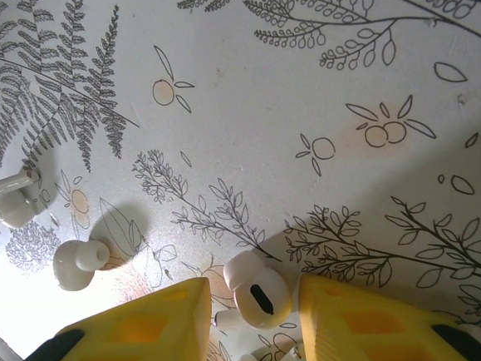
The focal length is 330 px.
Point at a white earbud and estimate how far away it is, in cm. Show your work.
Pixel: (257, 289)
Edges: (240, 253), (276, 325)
Size in pixels = sqrt((276 - 240)**2 + (325 - 253)**2) = 80 px
Actual size ~ 2.2 cm
Distance = focal length * actual size / size in pixels = 330 * 2.2 / 80 = 9.1 cm
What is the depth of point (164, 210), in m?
0.112
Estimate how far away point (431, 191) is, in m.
0.071
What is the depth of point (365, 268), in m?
0.083
